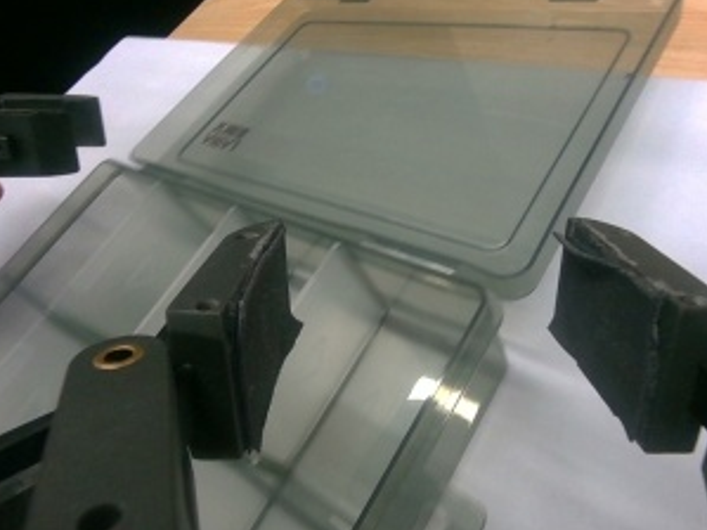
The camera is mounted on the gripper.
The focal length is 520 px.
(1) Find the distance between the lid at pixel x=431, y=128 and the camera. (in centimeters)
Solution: 22.3
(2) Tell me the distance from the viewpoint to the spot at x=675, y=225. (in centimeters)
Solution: 15.4
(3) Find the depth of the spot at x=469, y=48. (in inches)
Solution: 10.9
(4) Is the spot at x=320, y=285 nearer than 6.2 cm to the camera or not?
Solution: no
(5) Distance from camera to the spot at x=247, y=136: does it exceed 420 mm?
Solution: no
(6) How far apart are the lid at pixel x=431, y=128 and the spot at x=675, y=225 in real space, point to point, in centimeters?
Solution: 10.7
